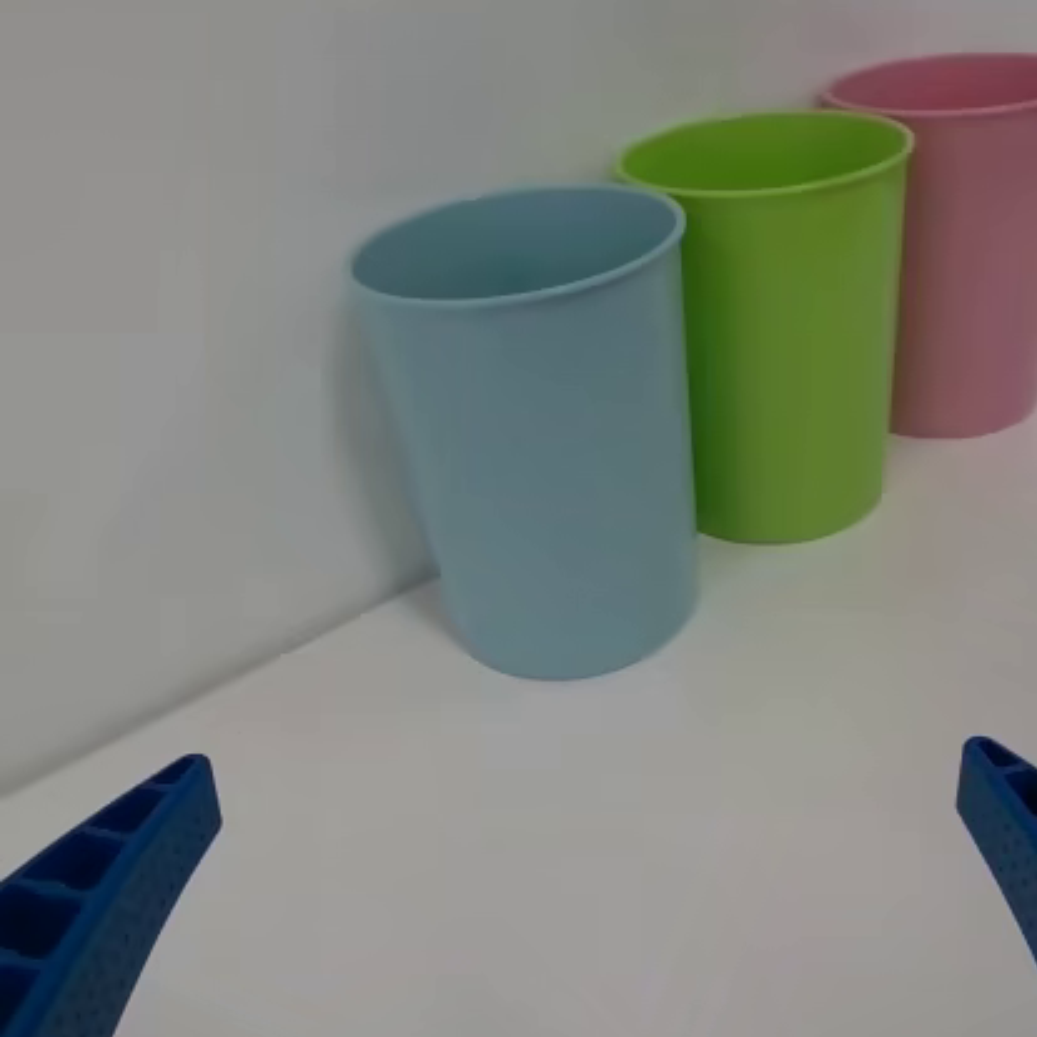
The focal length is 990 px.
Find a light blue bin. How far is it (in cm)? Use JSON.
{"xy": [537, 389], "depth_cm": 43.9}
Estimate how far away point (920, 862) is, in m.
0.42
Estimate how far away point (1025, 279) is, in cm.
63.2
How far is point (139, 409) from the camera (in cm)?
48.8
